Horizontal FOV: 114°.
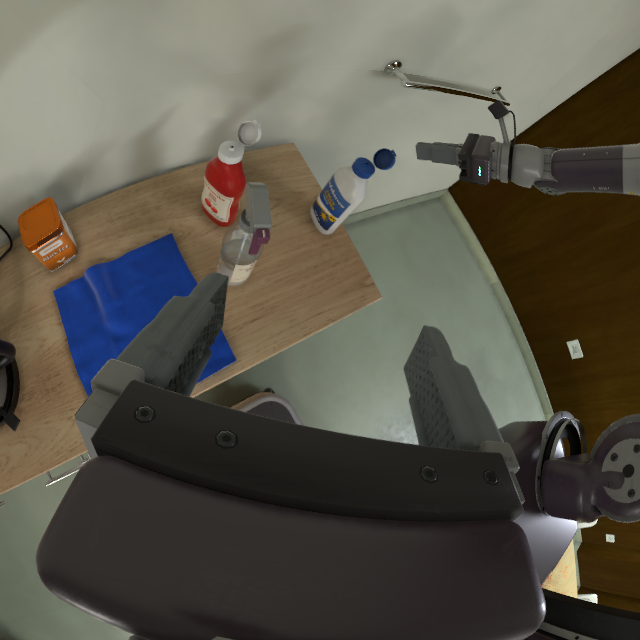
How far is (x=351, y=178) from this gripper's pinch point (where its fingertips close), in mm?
456

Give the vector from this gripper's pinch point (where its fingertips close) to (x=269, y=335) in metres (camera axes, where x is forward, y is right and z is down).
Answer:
(0.442, -0.096, 0.027)

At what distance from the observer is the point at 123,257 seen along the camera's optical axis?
0.512 meters

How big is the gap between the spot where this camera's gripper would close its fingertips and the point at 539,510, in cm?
33.5

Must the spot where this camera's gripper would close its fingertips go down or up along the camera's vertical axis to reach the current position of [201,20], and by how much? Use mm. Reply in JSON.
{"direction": "up", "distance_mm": 425}

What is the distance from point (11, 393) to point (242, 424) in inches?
24.36

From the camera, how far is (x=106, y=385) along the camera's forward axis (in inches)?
2.68

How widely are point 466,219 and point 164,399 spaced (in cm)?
237.7

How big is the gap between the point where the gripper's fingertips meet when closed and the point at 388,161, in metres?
0.471

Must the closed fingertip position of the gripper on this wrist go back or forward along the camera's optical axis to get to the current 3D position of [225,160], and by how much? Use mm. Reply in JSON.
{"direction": "forward", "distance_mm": 279}

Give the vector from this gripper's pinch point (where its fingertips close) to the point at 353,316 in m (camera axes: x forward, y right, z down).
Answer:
(1.471, 0.169, -0.020)

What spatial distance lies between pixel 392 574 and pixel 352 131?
3.206ft

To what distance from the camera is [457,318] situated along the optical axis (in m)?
1.913

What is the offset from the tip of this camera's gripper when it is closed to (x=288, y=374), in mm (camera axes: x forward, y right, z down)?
(1279, -144, 244)

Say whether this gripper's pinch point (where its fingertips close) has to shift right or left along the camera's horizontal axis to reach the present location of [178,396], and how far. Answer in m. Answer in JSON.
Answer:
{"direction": "left", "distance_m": 0.031}

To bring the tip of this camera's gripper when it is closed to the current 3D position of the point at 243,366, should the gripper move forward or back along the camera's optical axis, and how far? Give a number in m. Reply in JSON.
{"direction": "forward", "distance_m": 0.411}

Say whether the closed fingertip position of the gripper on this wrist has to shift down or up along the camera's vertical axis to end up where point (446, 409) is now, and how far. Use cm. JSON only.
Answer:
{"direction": "down", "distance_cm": 2.9}

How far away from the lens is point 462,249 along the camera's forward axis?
2088 mm

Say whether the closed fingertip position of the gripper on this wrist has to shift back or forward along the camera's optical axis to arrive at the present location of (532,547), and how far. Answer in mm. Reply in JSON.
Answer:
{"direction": "forward", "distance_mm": 86}

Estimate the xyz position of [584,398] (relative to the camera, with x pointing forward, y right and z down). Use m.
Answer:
(1.756, 1.957, 0.581)
